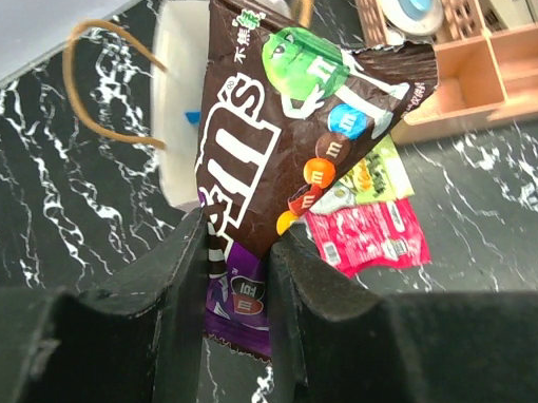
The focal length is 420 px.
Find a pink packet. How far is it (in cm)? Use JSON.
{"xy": [361, 236], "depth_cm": 42.0}
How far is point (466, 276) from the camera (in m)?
0.403
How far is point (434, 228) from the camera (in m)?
0.417
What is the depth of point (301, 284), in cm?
8.0
